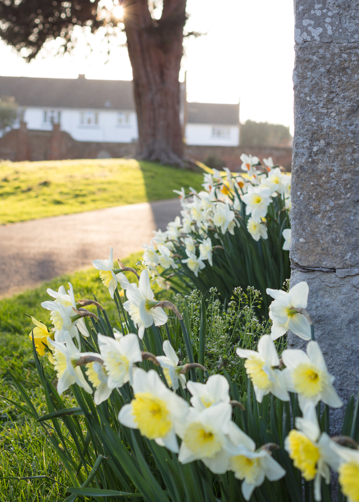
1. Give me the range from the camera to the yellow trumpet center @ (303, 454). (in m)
0.522 m
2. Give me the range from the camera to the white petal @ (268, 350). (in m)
0.595 m
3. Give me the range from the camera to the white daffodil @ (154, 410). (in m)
0.549 m
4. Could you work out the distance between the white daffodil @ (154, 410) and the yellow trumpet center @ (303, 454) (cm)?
14.5 cm
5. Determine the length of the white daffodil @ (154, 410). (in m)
0.089 m
